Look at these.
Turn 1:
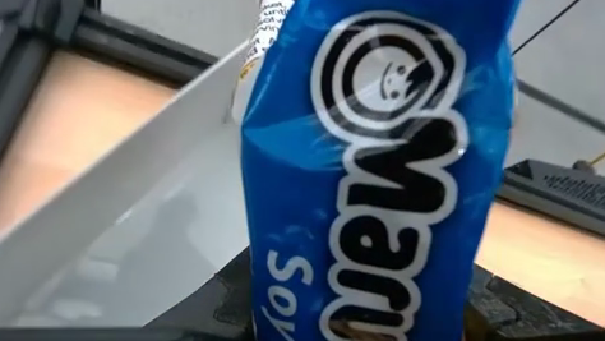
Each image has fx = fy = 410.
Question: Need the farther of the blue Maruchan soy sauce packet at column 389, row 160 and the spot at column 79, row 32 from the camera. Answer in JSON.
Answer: {"answer": "spot at column 79, row 32"}

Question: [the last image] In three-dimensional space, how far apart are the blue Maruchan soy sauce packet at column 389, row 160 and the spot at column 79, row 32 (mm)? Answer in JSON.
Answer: {"answer_mm": 221}

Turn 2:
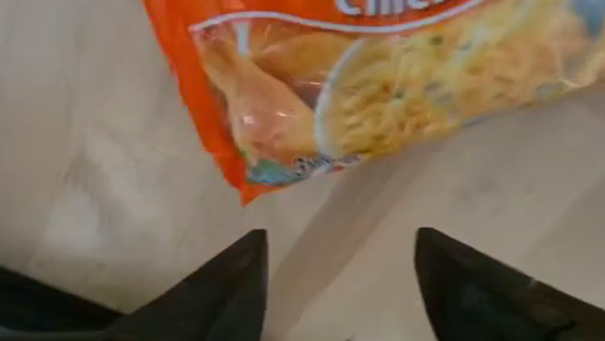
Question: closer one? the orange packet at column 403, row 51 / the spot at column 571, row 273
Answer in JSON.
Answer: {"answer": "orange packet at column 403, row 51"}

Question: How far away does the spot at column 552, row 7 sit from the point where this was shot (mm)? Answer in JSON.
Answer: {"answer_mm": 112}

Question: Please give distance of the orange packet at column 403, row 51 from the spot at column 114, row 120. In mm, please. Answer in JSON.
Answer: {"answer_mm": 103}

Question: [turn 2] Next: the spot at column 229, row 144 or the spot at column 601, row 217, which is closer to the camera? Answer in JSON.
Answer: {"answer": "spot at column 229, row 144"}

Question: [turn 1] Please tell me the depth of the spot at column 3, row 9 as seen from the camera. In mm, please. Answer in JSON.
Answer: {"answer_mm": 196}

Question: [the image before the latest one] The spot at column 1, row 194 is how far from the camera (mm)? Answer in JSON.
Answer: {"answer_mm": 188}

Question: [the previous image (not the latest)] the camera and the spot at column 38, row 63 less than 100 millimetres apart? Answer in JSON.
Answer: {"answer": false}

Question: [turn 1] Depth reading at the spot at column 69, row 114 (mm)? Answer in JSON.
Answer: {"answer_mm": 214}

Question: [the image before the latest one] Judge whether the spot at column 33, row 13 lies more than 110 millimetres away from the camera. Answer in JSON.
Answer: {"answer": true}

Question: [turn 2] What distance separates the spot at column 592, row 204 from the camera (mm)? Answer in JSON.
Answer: {"answer_mm": 179}

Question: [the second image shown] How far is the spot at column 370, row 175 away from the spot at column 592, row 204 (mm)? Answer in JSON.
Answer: {"answer_mm": 102}

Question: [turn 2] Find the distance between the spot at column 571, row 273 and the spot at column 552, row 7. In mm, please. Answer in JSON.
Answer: {"answer_mm": 139}

